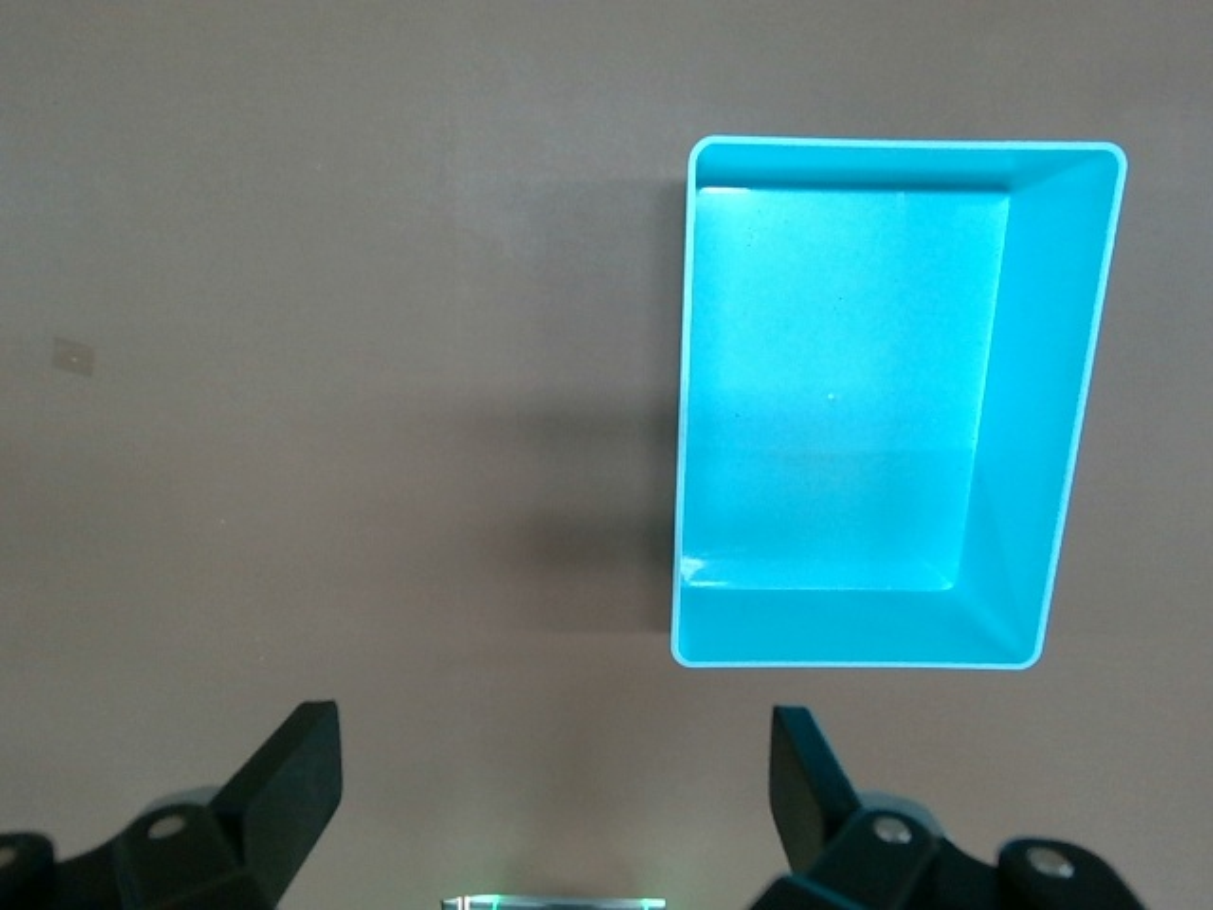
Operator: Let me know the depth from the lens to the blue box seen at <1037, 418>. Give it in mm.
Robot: About 466 mm.
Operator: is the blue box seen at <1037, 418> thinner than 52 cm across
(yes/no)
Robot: Yes.
